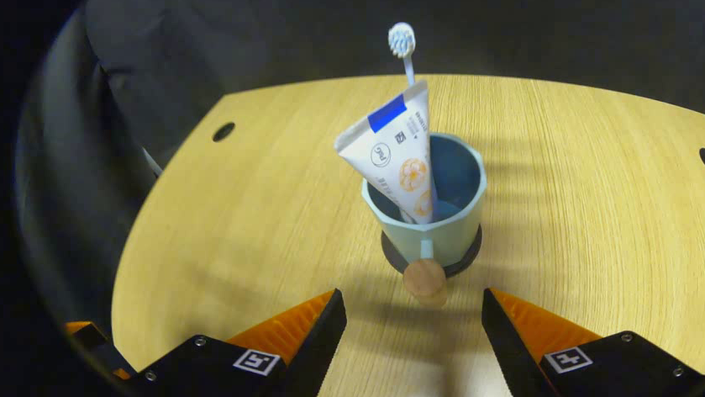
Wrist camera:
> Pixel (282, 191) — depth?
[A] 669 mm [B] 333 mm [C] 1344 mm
B
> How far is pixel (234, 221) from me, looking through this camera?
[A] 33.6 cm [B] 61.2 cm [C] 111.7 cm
A
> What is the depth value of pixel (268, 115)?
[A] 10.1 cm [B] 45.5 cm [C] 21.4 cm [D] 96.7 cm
B
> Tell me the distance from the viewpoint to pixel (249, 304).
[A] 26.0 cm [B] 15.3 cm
A
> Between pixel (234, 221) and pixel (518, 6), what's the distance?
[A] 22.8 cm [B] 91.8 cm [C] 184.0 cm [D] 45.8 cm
D
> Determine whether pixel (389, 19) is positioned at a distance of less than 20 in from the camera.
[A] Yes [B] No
A
